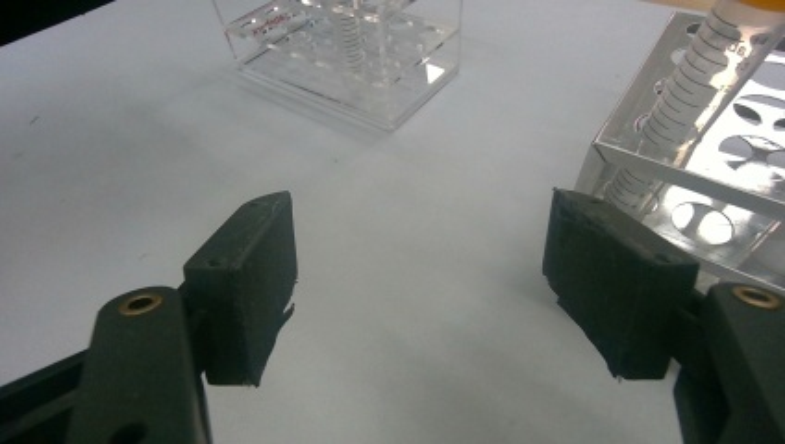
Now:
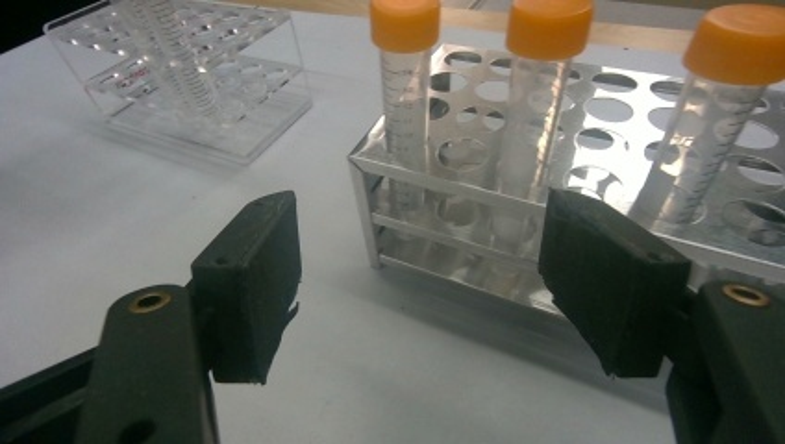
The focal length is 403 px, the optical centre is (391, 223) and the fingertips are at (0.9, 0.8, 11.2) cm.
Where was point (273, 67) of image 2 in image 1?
[423, 25]
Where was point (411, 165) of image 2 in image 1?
[669, 159]
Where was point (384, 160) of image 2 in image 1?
[636, 150]
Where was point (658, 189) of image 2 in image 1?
out of view
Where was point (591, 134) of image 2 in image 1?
out of view
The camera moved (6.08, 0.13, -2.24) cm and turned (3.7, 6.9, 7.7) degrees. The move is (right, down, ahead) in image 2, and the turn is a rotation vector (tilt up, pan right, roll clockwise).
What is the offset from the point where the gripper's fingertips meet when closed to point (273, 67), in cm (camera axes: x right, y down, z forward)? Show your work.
In image 1: (423, 25)
Lens distortion: small
Corrected for the turn = (423, 25) rotated by (-3.7, -6.9, -7.7) degrees = (350, 57)
Parallax in x = 350 - 273 = 77 px
Pixels from centre = 350 - 391 = -41 px
Depth = (focal length * move right - pixels from centre * move ahead) / parallax = (403 * 6.08 - (-41) * (-2.24)) / 77 = (2450.24 - 91.84) / 77 = 2358.4 / 77 = 30.6 cm
Right of the camera = (x - centre x) * depth / focal length = (273 - 391) * 30.6 / 403 = -9.0 cm
Down from the camera = (y - centre y) * depth / focal length = (67 - 223) * 30.6 / 403 = -11.8 cm
From the fingertips = (right, down, depth) - fingertips = (-9.0, -11.8, 30.6) - (0.9, 0.8, 11.2) = (-9.9, -12.6, 19.4) cm
Between the fingers? no
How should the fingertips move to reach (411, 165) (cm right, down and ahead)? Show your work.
In image 1: (669, 159)
Lens distortion: small
Corrected for the turn = (669, 159) rotated by (-3.7, -6.9, -7.7) degrees = (592, 158)
Parallax in x = 592 - 411 = 181 px
Pixels from centre = 592 - 391 = 201 px
Depth = (focal length * move right - pixels from centre * move ahead) / parallax = (403 * 6.08 - 201 * (-2.24)) / 181 = (2450.24 - (-450.24)) / 181 = 2900.48 / 181 = 16.0 cm
Right of the camera = (x - centre x) * depth / focal length = (411 - 391) * 16.0 / 403 = 0.8 cm
Down from the camera = (y - centre y) * depth / focal length = (165 - 223) * 16.0 / 403 = -2.3 cm
From the fingertips = (right, down, depth) - fingertips = (0.8, -2.3, 16.0) - (0.9, 0.8, 11.2) = (-0.1, -3.1, 4.8) cm
Between the fingers? no
